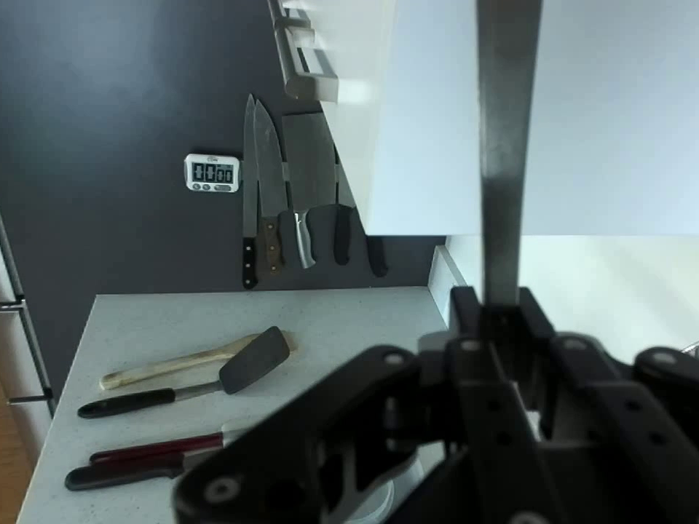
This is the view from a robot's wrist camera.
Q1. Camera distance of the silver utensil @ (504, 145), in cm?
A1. 11.6 cm.

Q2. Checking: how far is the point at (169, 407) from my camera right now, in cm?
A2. 81.0 cm.

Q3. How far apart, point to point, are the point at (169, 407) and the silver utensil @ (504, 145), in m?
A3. 0.793 m.

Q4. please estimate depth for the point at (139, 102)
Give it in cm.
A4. 86.7 cm.

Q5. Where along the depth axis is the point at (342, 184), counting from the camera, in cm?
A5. 96.7 cm.

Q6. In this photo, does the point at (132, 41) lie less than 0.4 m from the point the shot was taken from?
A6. No.

